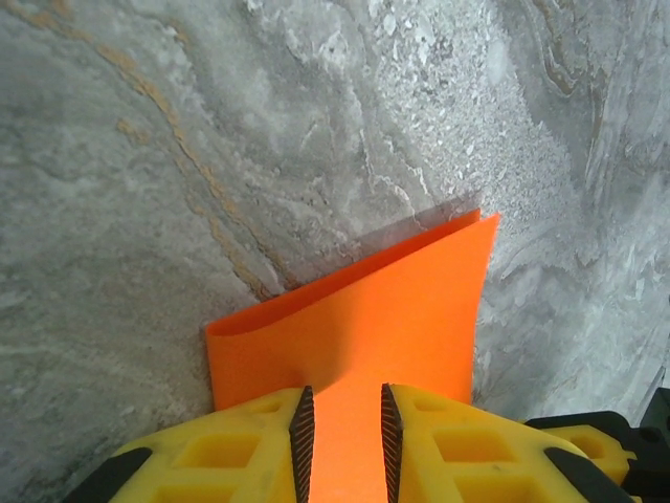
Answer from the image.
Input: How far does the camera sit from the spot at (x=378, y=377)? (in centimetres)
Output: 11.2
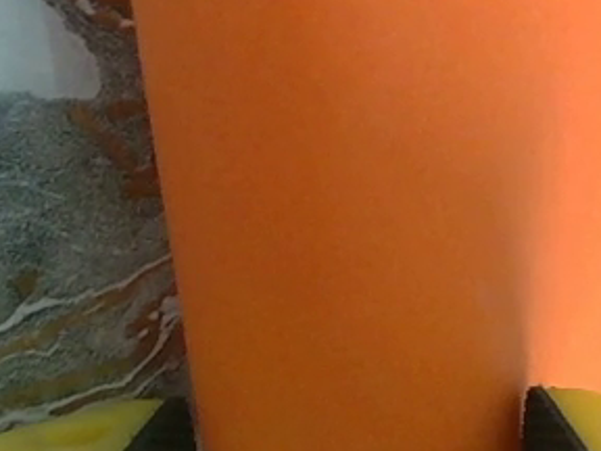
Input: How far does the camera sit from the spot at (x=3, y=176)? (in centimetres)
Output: 7.7
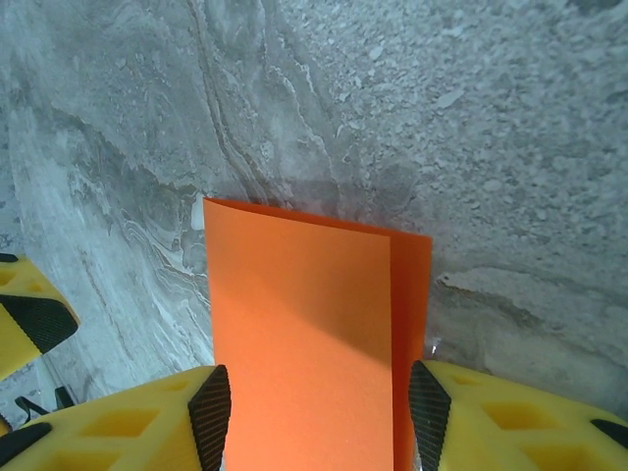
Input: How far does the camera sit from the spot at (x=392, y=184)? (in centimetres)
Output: 9.4
